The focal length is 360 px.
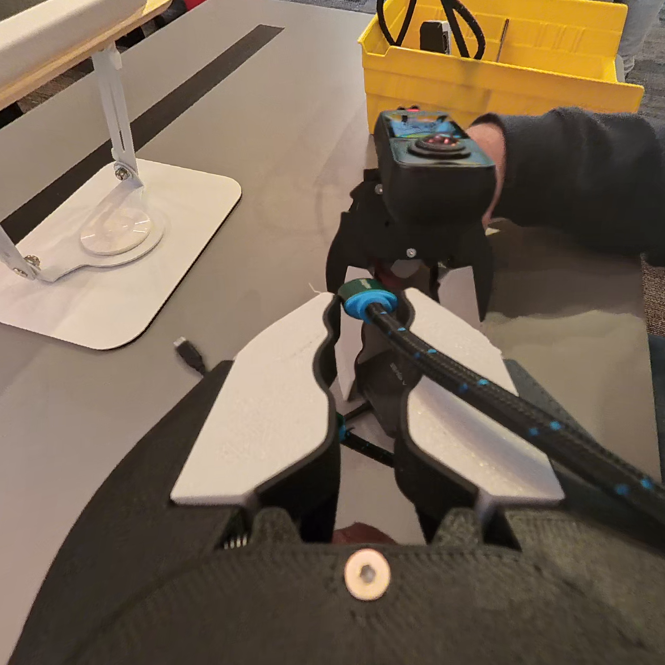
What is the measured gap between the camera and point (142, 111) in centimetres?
50.1

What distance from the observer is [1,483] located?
267 millimetres

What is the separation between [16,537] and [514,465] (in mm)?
308

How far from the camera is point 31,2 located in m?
0.230

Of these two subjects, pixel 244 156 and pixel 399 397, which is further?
pixel 244 156

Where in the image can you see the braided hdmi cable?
(498,397)

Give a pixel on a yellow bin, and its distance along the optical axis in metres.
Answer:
[498,71], 0.331 metres

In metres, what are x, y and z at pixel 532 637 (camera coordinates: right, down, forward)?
(0.025, 0.037, 0.042)

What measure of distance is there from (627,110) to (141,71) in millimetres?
640

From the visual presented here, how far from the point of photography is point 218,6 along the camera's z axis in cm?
68.4

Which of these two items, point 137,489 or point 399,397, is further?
point 399,397

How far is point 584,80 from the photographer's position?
304mm

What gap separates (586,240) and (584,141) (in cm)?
10.0

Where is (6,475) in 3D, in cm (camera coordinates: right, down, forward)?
(-21.2, 9.4, 26.9)

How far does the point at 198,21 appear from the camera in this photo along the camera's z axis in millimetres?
650

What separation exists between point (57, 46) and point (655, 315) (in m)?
1.491

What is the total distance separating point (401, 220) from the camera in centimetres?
14.4

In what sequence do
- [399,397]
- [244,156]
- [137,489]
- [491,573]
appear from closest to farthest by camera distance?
[491,573]
[137,489]
[399,397]
[244,156]

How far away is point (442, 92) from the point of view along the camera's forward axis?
1.206 feet
